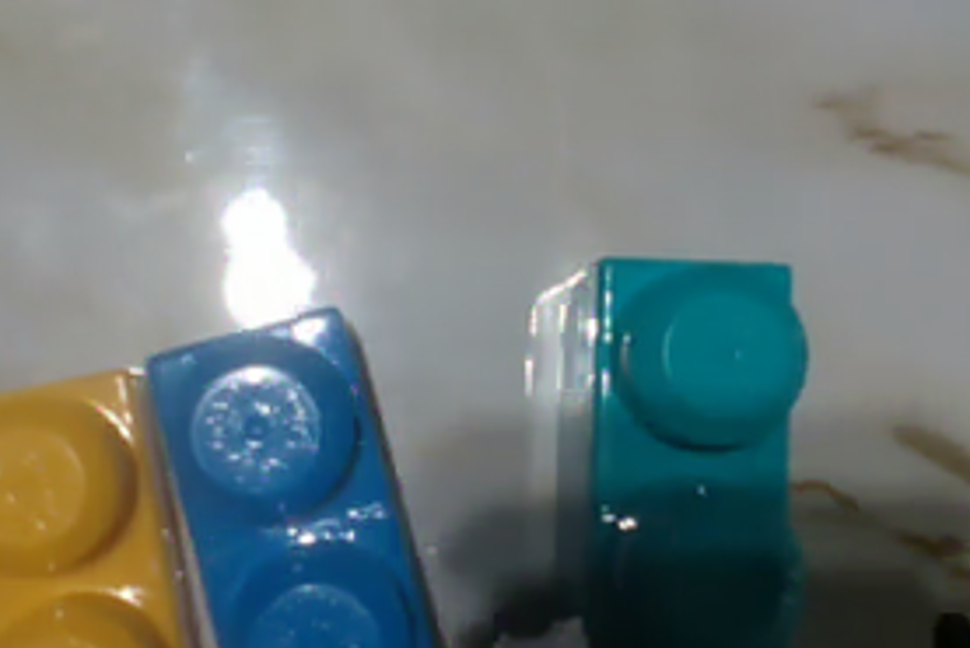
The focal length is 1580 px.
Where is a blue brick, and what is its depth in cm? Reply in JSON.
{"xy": [274, 446], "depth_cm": 22.9}
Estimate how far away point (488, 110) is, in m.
0.286
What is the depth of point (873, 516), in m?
0.286
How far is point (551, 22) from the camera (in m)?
0.289
